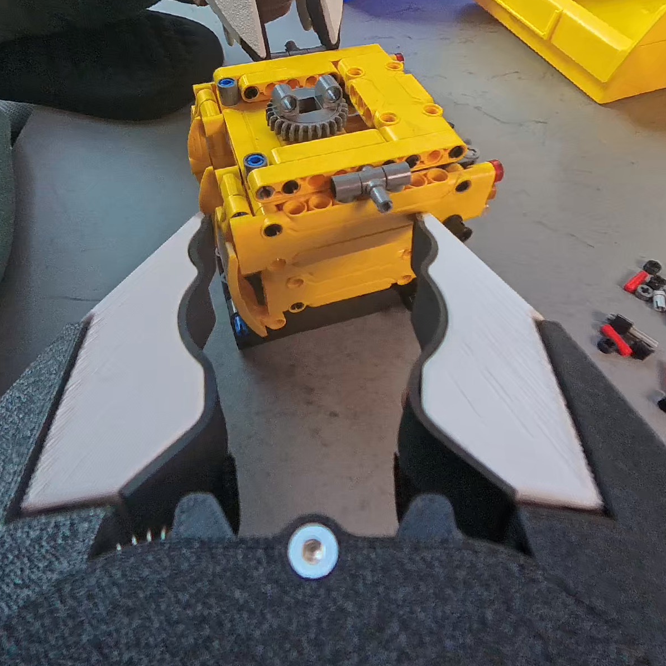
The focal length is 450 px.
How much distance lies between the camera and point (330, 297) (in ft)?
0.577

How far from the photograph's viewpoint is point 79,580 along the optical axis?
5.3cm

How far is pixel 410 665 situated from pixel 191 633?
2.2 cm

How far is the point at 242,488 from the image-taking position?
19.1 cm

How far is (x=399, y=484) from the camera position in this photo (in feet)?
0.632

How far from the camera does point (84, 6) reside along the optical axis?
0.276 meters

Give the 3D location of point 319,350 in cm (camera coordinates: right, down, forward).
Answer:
(-0.7, 0.6, 22.0)

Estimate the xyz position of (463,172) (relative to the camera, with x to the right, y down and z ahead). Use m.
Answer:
(0.042, -0.053, 0.139)

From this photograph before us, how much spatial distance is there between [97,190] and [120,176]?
0.017 meters

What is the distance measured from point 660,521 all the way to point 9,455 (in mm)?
90

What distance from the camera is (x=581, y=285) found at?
24.3cm

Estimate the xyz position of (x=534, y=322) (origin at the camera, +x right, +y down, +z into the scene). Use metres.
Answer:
(0.040, -0.003, 0.093)

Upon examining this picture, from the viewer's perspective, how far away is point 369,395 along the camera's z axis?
0.210 metres

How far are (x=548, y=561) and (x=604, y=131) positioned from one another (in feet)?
1.125

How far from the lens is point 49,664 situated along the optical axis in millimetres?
48

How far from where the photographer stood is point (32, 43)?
0.986ft
